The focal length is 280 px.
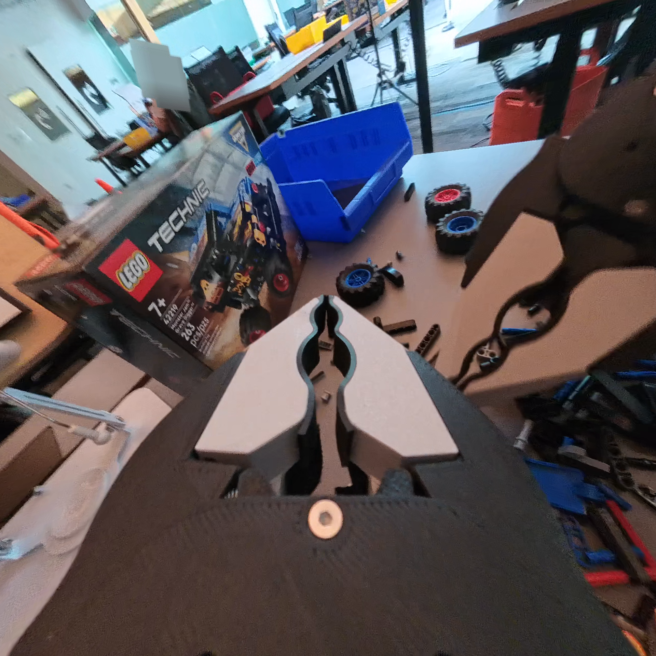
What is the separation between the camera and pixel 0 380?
0.184m

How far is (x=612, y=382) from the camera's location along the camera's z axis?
186 millimetres

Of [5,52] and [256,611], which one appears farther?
[5,52]

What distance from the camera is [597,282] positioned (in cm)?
10.8

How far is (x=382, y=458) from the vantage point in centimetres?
6.6

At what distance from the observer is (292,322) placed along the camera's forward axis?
111 millimetres

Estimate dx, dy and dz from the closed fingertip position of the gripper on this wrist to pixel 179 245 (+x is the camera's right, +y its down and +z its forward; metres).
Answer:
(-0.114, -0.047, 0.058)

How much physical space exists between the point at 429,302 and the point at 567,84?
1.445 metres

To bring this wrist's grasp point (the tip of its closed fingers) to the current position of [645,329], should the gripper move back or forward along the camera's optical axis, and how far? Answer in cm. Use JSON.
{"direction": "back", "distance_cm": 5.1}

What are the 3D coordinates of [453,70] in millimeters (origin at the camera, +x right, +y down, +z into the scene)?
(1295, -2645, 2831)

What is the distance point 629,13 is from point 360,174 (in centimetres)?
128.5

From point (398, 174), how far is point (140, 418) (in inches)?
20.32

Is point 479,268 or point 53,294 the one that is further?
point 53,294

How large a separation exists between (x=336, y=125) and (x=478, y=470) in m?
0.569

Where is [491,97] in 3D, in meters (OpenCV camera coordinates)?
(1.288, -1.813, 2.169)

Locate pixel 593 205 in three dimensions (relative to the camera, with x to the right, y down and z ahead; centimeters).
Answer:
(10.4, -4.8, 10.7)

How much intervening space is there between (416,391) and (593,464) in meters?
0.165

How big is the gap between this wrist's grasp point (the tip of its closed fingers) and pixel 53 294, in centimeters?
17.2

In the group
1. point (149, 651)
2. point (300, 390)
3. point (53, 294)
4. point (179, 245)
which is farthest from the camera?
point (179, 245)

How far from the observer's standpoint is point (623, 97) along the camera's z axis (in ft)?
0.341

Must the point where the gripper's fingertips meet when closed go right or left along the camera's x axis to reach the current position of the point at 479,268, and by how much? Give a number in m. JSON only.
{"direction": "right", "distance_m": 0.071}

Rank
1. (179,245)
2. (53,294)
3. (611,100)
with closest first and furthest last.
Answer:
(611,100), (53,294), (179,245)

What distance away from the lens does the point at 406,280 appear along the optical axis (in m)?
0.322

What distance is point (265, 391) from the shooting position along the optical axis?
8.0 cm

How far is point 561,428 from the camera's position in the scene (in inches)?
7.15

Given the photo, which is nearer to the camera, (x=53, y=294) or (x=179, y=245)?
(x=53, y=294)
